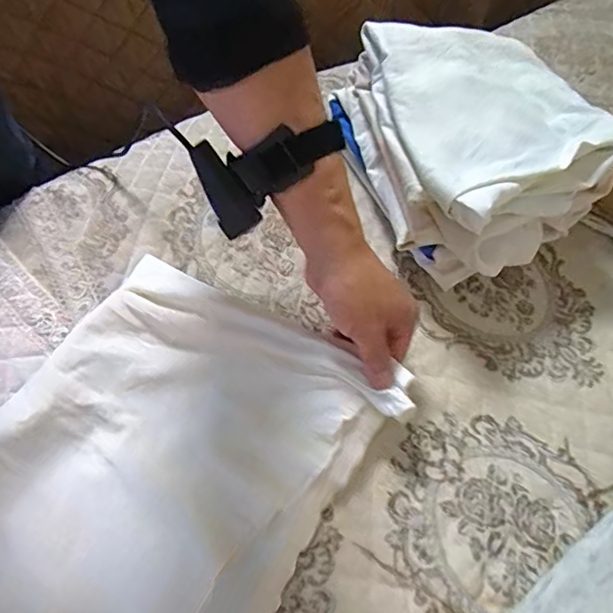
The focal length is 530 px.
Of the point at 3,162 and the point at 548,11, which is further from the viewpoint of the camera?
the point at 548,11

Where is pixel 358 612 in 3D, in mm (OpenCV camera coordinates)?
(36, 211, 383)

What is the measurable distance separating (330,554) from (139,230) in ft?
1.107

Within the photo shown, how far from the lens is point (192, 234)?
525 mm

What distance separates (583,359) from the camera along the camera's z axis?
49.8 cm

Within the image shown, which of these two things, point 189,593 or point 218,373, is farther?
point 218,373

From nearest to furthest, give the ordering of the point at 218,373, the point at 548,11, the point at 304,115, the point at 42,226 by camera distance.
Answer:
the point at 304,115 → the point at 218,373 → the point at 42,226 → the point at 548,11

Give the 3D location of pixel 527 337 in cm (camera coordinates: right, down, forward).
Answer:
(20.9, 2.8, 50.3)

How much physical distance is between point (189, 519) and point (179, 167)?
0.355 m

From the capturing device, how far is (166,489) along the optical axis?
404 mm

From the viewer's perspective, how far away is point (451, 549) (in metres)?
0.405

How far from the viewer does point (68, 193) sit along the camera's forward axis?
553 millimetres

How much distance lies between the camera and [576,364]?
1.623ft

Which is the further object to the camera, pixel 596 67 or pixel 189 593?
pixel 596 67

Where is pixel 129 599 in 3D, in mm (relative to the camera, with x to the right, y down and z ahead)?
(-119, 195, 372)

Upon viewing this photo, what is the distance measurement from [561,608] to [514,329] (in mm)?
239

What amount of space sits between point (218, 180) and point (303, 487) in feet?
0.746

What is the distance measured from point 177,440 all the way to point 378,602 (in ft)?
0.607

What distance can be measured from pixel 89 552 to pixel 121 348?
145mm

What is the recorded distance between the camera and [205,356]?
16.94 inches

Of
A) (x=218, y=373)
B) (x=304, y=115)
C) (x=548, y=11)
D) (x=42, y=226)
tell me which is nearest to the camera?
(x=304, y=115)

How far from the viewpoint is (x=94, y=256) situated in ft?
1.665

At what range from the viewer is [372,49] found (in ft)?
1.631
